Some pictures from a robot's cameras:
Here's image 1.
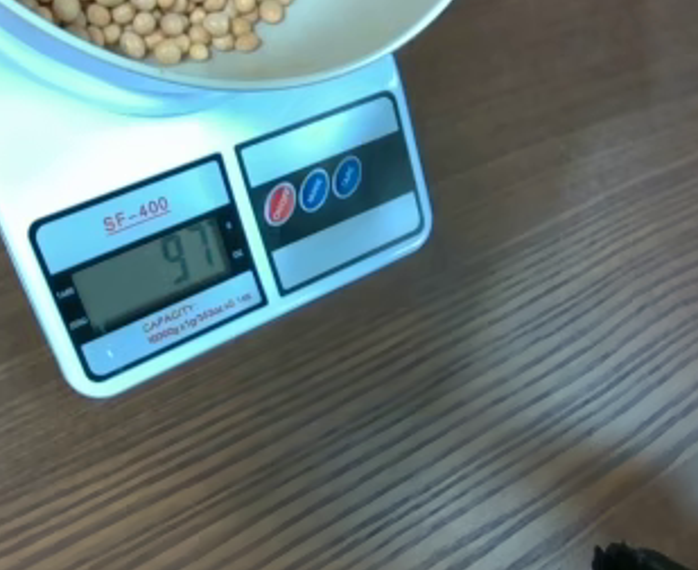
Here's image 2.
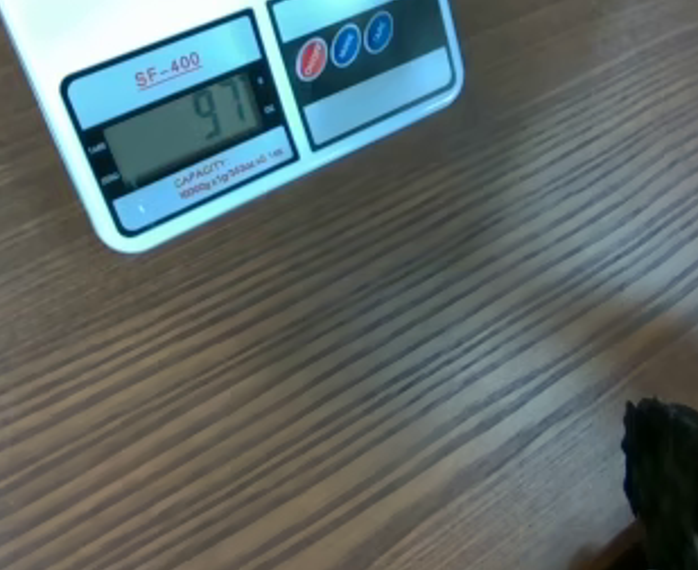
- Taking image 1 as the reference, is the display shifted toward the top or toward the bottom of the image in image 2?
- toward the top
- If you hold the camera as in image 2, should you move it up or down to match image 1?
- up
